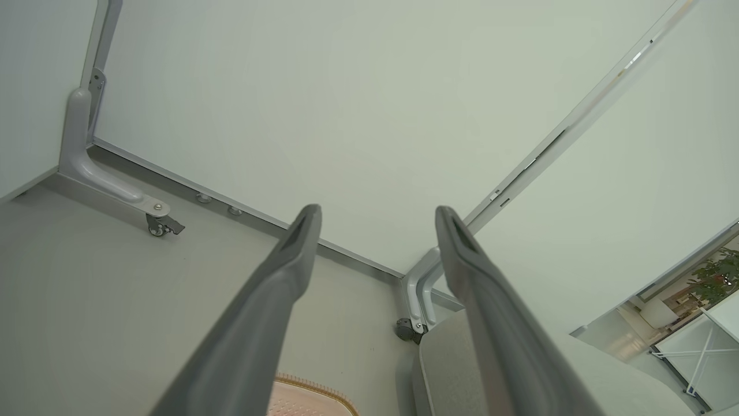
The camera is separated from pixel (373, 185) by 77.5 cm.
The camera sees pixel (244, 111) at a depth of 63.3 cm.
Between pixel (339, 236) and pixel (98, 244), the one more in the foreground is pixel (98, 244).
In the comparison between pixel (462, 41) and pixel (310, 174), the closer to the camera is pixel (462, 41).
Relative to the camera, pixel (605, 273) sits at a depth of 109.3 cm.
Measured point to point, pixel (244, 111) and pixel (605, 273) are 138.6 cm apart.
